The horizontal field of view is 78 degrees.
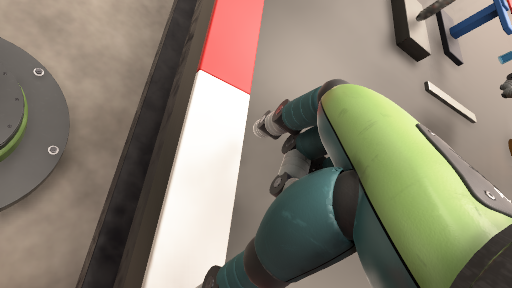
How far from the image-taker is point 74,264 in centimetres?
88.0

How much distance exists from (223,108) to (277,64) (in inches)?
3.93

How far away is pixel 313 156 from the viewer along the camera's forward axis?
6.99 inches

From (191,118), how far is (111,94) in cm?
98.4

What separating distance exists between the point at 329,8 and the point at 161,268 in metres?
0.38

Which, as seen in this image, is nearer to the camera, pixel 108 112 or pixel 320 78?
pixel 320 78

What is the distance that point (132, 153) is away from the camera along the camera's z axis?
769mm

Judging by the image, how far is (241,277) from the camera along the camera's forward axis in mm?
128

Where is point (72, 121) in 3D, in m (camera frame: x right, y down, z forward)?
(-0.573, -0.070, 0.997)

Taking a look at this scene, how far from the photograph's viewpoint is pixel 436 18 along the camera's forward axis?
2.236ft

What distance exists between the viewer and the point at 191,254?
0.20 m

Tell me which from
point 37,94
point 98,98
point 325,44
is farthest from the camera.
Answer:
point 98,98

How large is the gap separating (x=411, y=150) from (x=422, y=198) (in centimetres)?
1.8

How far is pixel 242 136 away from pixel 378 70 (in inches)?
11.13

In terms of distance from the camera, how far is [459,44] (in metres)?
0.72

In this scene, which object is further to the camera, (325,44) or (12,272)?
(12,272)

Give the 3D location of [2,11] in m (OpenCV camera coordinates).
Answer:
(-0.782, -0.409, 0.984)

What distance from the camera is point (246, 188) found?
254 mm

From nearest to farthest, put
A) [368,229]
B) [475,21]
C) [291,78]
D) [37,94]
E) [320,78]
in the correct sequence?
[368,229], [291,78], [320,78], [475,21], [37,94]

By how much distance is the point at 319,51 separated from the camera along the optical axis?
0.38 meters

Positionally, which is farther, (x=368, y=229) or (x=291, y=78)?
(x=291, y=78)

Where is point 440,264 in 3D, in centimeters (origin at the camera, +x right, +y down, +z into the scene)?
(3.9, 2.5, 6.8)

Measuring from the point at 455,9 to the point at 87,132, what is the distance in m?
1.09
